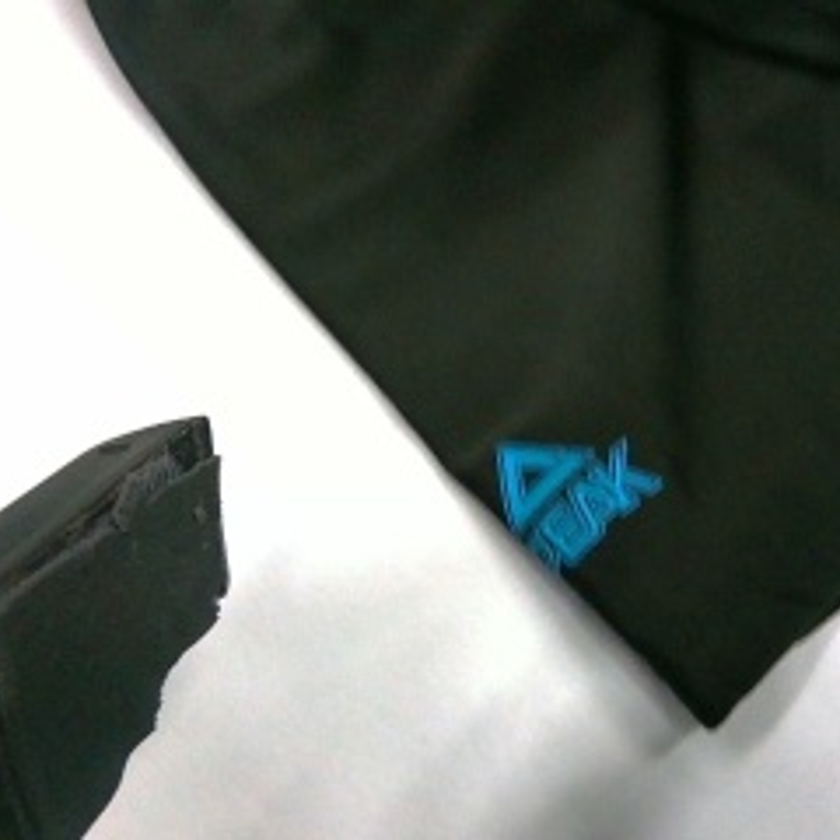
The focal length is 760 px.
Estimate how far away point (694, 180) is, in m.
0.212
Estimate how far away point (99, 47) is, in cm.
24.9
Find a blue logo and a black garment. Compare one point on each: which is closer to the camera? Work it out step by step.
Blue logo: pixel (568, 491), depth ≈ 15.2 cm
Black garment: pixel (778, 246), depth ≈ 20.1 cm
Comparison: 15.2 < 20.1
Closer: blue logo
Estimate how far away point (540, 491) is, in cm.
15.3
